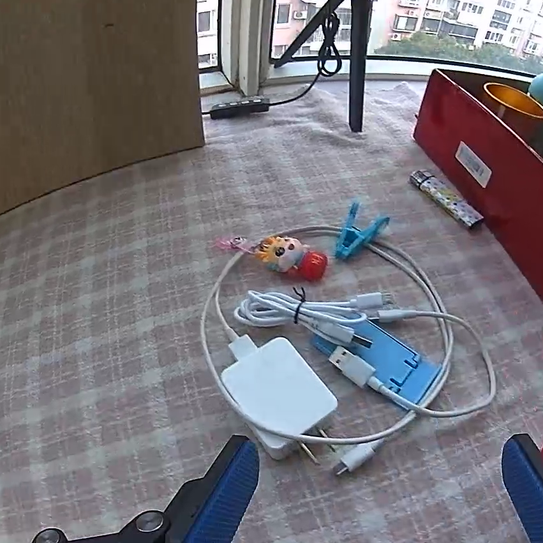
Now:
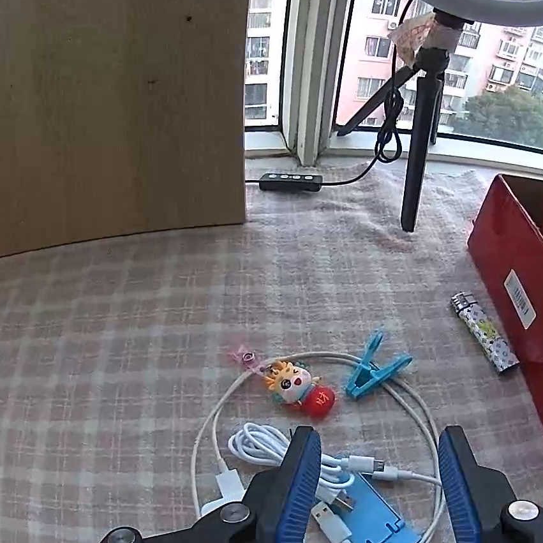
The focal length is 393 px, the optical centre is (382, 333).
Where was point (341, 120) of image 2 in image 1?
[276, 54]
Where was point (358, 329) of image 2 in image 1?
[332, 207]
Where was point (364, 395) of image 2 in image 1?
[353, 254]
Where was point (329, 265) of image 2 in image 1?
[293, 164]
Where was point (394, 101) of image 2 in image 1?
[330, 22]
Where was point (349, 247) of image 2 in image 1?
[307, 149]
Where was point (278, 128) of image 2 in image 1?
[218, 68]
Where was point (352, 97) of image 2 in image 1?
[283, 37]
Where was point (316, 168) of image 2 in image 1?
[260, 95]
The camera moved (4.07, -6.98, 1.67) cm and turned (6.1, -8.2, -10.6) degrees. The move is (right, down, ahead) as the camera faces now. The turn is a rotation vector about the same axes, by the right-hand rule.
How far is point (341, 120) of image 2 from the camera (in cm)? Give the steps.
Same point in image 1: (276, 54)
Lens distortion: too large to triangulate
Depth by eye ≈ 45.4 cm
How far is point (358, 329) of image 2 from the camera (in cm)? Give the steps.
Same point in image 1: (332, 207)
Lens distortion: too large to triangulate
Depth by eye ≈ 31.3 cm
